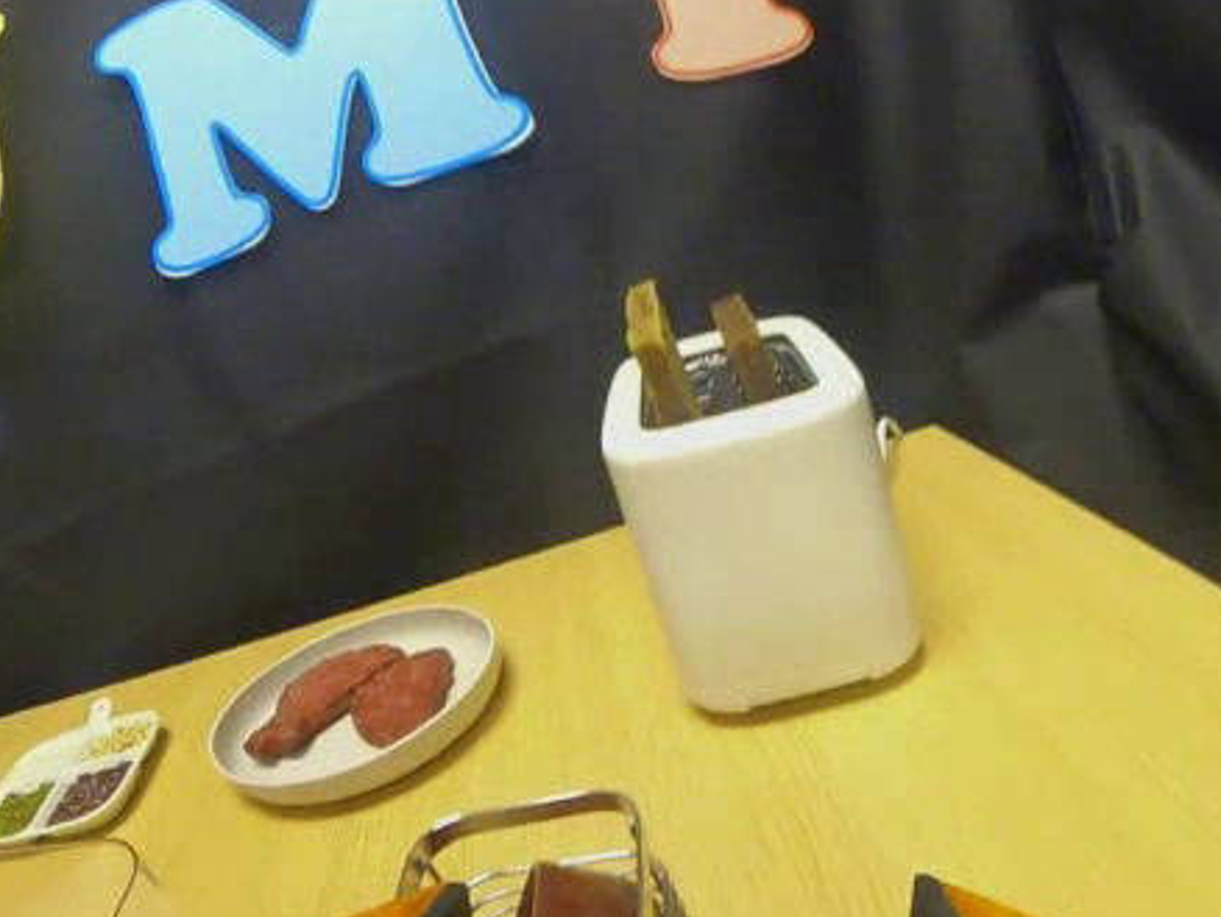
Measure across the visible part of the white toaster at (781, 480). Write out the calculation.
Actual size ≈ 11.5 cm
Edge pixels: (625, 519), (887, 455)
Size in the image = √((887 − 625)² + (519 − 455)²) = 270 px
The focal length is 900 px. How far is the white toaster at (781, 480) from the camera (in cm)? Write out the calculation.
Distance from the camera = focal length × actual size ÷ size in the image = 900 × 11.5 ÷ 270 = 38.3 cm
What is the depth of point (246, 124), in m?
0.636
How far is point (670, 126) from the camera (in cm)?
71.1
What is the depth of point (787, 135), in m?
0.732
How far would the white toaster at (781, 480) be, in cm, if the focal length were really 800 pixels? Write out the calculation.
Distance from the camera = focal length × actual size ÷ size in the image = 800 × 11.5 ÷ 270 = 34.1 cm
